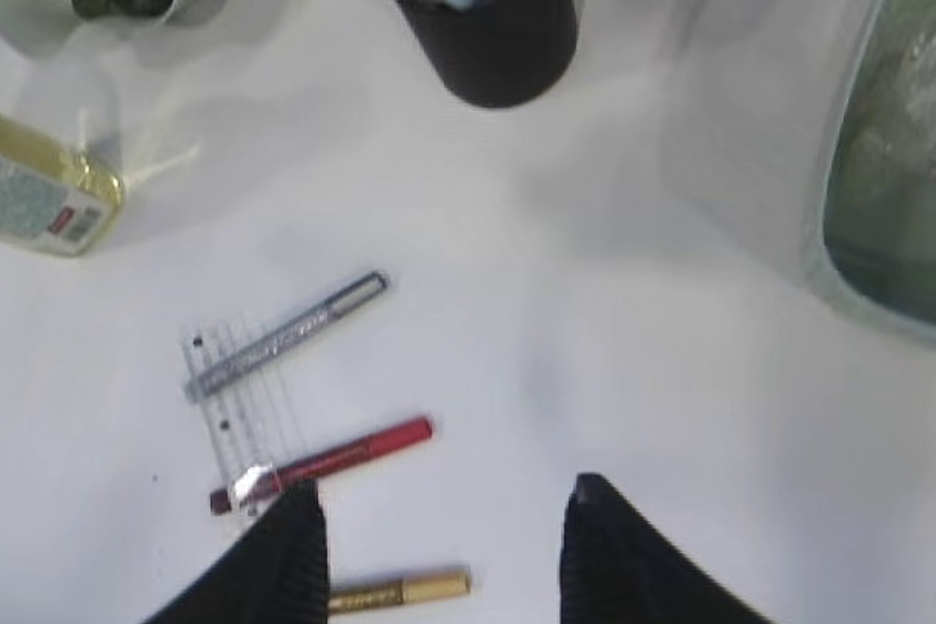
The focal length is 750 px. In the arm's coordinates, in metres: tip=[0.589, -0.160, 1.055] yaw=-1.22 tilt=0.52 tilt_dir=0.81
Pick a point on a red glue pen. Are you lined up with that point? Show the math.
Red glue pen: at (338, 458)
Spot straight below the gripper: (560, 406)
Offset right in the picture: about -0.113 m
Offset up in the picture: about -0.027 m
Picture right, in the arm's axes = (cos(yaw), sin(yaw)) = (cos(-1.22), sin(-1.22)) = (0.344, -0.939)
Picture up, in the arm's axes = (-sin(yaw), cos(yaw)) = (0.939, 0.344)
Move = offset right * picture right + offset up * picture up = -0.113 * (0.344, -0.939) + (-0.027) * (0.939, 0.344) = (-0.064, 0.097) m
Target = tip + move = (0.589, -0.160) + (-0.064, 0.097) = (0.525, -0.063) m
Distance to move = sqrt((-0.064)^2 + 0.097^2) = 0.116 m
Lined up (within 0.02 m)? 0.116 >= 0.02, so no
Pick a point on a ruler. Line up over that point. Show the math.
Ruler: at (248, 403)
Spot straight below the gripper: (560, 406)
Offset right in the picture: about -0.171 m
Offset up in the picture: about 0.001 m
Picture right, in the arm's axes = (cos(yaw), sin(yaw)) = (cos(-1.22), sin(-1.22)) = (0.344, -0.939)
Picture up, in the arm's axes = (-sin(yaw), cos(yaw)) = (0.939, 0.344)
Move = offset right * picture right + offset up * picture up = -0.171 * (0.344, -0.939) + 0.001 * (0.939, 0.344) = (-0.058, 0.161) m
Target = tip + move = (0.589, -0.160) + (-0.058, 0.161) = (0.531, 0.001) m
Distance to move = sqrt((-0.058)^2 + 0.161^2) = 0.171 m
Lined up before moving (within 0.02 m)? 0.171 >= 0.02, so no
